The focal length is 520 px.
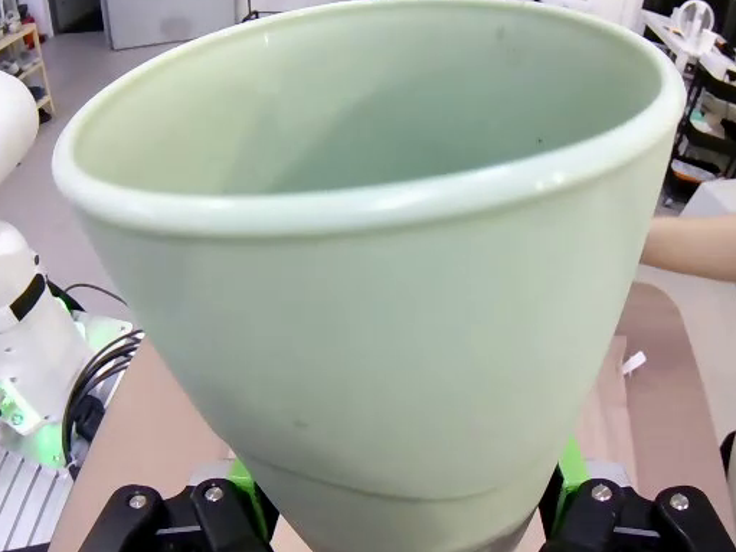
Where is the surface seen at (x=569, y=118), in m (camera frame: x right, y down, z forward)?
(0.038, -0.030, 0.090)

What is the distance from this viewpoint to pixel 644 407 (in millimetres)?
448

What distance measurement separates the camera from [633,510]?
0.290ft

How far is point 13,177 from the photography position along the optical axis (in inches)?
89.90

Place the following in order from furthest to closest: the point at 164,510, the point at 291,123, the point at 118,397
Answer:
the point at 118,397
the point at 291,123
the point at 164,510

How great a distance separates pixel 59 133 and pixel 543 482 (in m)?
3.248

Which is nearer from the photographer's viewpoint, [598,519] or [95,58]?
[598,519]

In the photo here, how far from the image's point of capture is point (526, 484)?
0.288 ft

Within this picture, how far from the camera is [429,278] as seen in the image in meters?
0.051

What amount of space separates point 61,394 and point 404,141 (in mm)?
603

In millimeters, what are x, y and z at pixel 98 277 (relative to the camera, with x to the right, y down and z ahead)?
(-1028, 8, 1814)

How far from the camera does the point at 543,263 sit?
5.3cm

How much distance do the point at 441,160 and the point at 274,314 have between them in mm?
75

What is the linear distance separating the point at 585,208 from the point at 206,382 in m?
0.052

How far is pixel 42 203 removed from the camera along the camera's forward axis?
2130 millimetres

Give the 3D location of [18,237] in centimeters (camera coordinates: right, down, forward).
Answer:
(-37.7, -4.0, 47.3)

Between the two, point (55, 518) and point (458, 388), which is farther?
point (55, 518)

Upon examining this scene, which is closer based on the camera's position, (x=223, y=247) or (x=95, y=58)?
(x=223, y=247)

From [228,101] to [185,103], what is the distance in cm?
1.1

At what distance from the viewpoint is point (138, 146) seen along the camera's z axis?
85 mm

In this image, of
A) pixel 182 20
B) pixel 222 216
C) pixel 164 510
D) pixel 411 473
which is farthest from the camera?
pixel 182 20

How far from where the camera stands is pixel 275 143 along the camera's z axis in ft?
0.375
